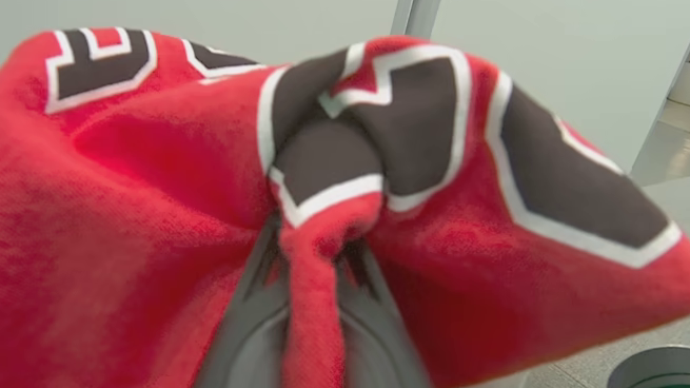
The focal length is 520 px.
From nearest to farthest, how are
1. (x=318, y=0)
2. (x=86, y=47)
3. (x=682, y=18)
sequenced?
(x=86, y=47) → (x=318, y=0) → (x=682, y=18)

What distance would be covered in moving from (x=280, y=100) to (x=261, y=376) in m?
0.044

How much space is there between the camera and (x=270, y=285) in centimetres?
8.1

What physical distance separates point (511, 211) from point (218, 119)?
0.052m

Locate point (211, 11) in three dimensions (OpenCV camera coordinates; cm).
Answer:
(-14.5, -20.1, 55.2)

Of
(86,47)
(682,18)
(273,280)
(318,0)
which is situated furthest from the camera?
(682,18)

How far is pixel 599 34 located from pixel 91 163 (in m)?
1.169

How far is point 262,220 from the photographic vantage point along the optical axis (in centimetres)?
9.0

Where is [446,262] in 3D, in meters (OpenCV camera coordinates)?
(0.018, 0.012, 0.094)

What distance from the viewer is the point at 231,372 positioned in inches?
2.63

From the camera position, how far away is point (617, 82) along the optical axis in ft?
3.982

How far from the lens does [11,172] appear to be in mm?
82

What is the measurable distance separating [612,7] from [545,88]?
21.5cm

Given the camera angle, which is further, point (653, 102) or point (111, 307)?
point (653, 102)

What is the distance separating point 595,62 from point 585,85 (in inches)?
1.96

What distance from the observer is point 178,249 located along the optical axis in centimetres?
8.7

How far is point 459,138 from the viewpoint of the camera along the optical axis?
0.087 metres

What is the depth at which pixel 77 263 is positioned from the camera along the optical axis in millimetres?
85

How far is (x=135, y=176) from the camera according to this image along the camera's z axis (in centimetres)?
9.3

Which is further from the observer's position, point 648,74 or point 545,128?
point 648,74

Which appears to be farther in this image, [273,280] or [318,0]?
[318,0]

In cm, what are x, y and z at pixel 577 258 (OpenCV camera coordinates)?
(3.8, 1.1, 8.8)

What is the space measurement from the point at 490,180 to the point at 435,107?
0.016 metres
